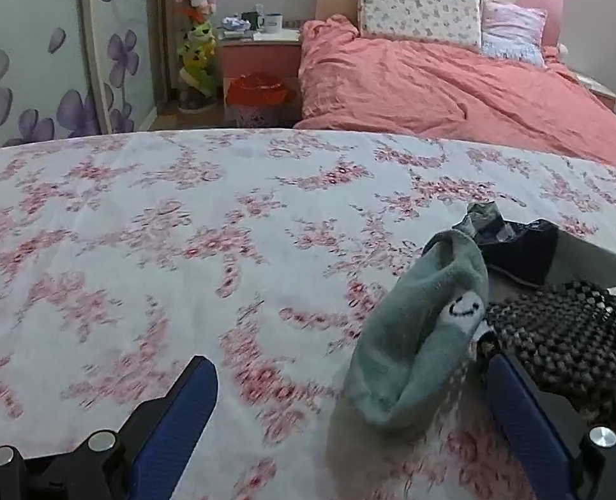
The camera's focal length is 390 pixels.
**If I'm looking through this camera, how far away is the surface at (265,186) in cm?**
Measured from the camera, the surface at (265,186) is 27.1 centimetres away.

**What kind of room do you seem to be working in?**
I seem to be working in a bedroom.

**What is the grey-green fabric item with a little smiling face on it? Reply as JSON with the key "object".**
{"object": "sock"}

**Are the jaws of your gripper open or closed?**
Open

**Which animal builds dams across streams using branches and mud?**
Beavers build dams across streams using branches and mud.

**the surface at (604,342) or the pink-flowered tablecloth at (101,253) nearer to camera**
The surface at (604,342) and the pink-flowered tablecloth at (101,253) differ in depth, and the closer of them is the surface at (604,342).

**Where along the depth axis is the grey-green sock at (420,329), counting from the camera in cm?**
From the viewpoint of this photo, the grey-green sock at (420,329) is 15.1 centimetres away.

